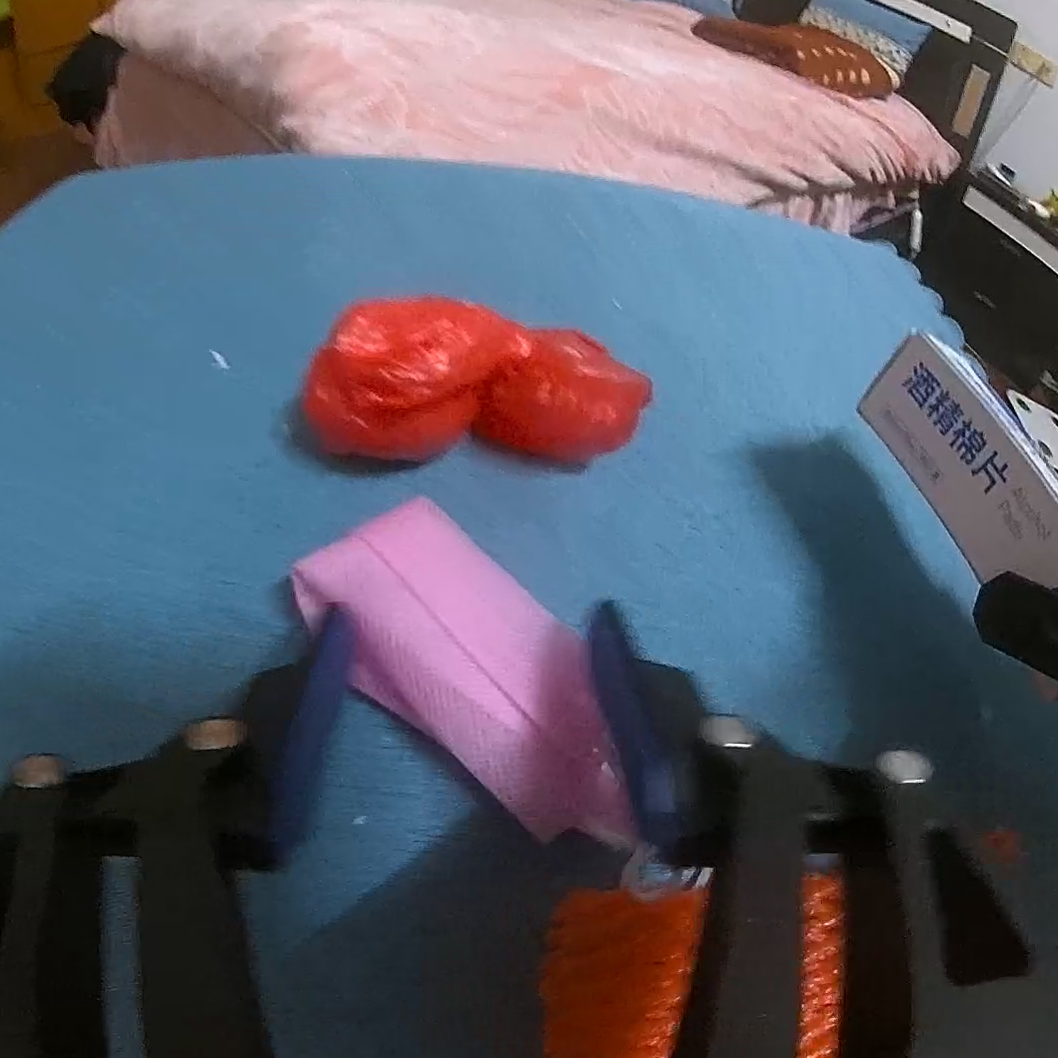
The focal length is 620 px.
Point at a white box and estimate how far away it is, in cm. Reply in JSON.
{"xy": [956, 436], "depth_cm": 12.1}
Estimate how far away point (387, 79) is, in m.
0.426
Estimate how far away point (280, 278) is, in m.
0.237
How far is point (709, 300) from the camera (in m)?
0.261
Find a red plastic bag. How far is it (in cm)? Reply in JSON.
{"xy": [561, 404], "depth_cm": 16.0}
